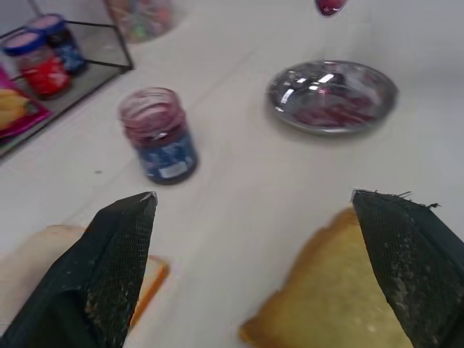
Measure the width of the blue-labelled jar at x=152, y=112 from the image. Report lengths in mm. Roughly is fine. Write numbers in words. fifty-one millimetres
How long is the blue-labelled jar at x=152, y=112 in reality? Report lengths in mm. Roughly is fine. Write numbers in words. ninety-three millimetres
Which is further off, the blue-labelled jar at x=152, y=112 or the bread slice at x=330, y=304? the blue-labelled jar
